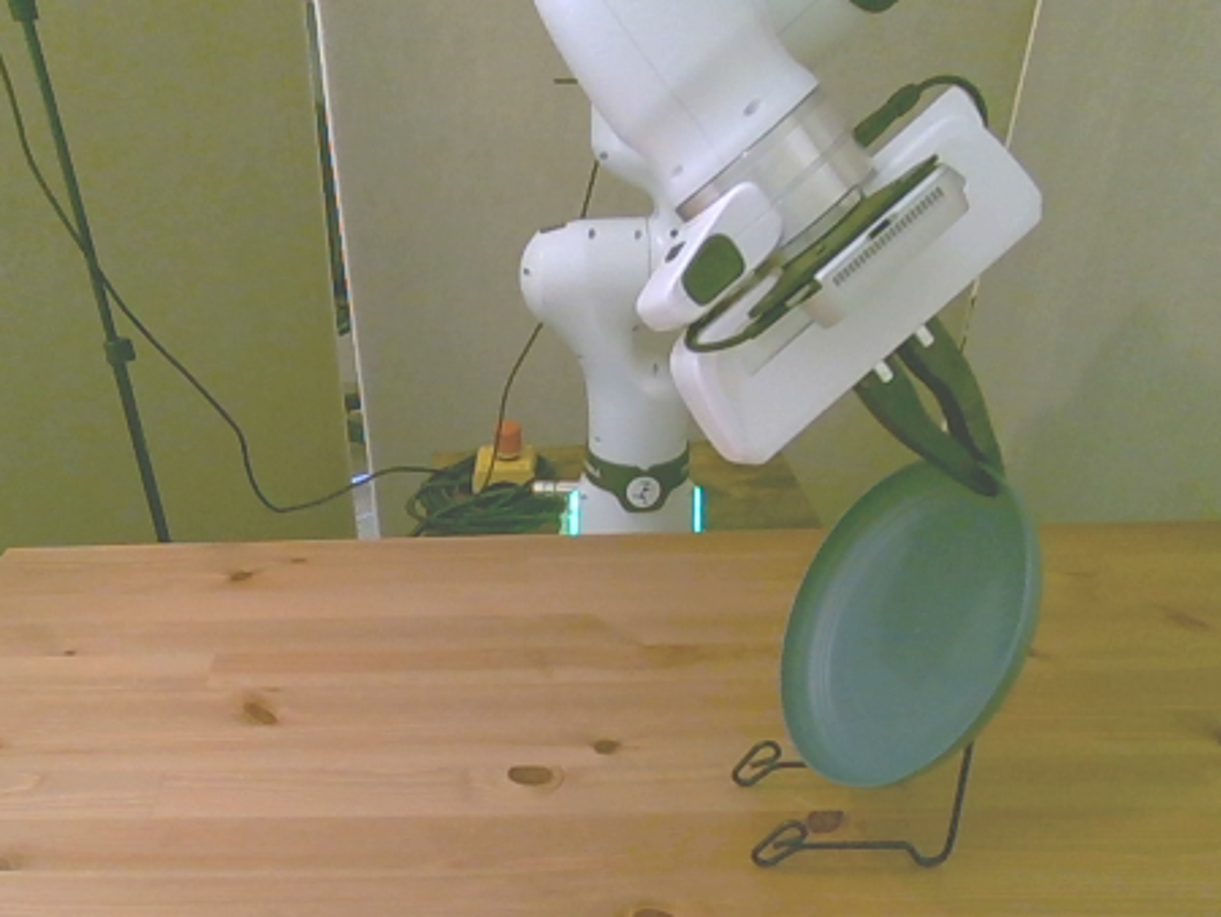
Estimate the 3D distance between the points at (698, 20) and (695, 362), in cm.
14.7
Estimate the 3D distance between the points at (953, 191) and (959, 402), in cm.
10.3
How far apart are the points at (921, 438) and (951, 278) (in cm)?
7.9
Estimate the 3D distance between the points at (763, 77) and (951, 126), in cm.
10.5
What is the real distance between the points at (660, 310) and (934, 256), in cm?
14.0
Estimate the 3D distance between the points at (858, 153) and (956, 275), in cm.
8.2
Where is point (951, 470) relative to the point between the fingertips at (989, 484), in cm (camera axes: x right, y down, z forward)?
-2.3, -0.6, -0.6
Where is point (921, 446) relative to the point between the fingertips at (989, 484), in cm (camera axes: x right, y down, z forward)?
-3.9, -1.9, -0.7
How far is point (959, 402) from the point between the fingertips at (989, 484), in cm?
5.2
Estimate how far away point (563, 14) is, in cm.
48.7
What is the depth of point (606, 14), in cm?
47.4
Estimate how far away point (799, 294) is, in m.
0.526
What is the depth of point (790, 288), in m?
0.522
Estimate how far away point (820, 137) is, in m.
0.485
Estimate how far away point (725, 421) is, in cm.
53.0
